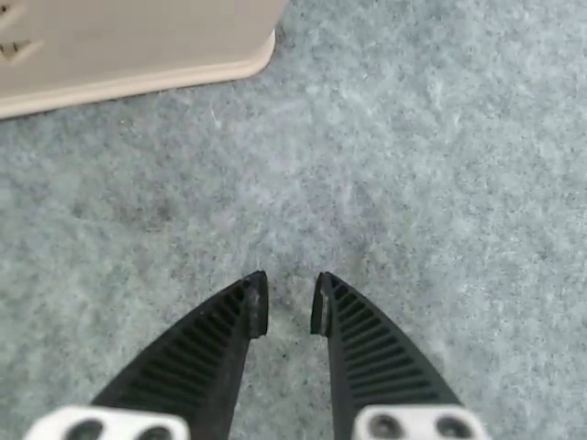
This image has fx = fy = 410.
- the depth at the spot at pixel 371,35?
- Approx. 18.2 cm.
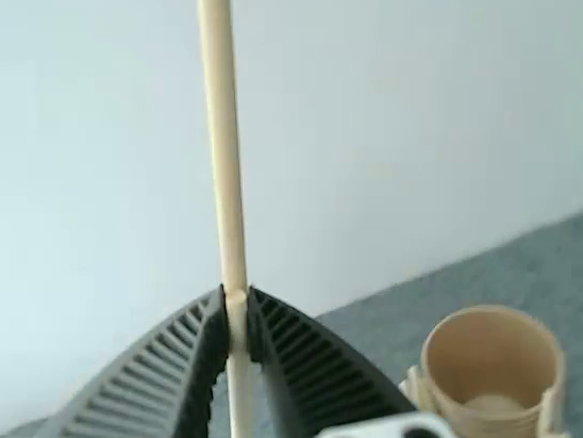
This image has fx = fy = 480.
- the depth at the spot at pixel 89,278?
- Approx. 57.8 cm.
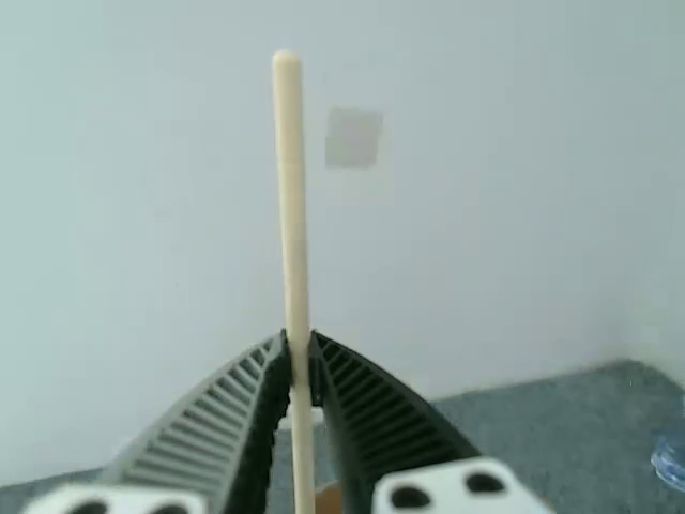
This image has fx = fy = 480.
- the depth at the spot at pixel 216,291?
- Approx. 52.1 cm.
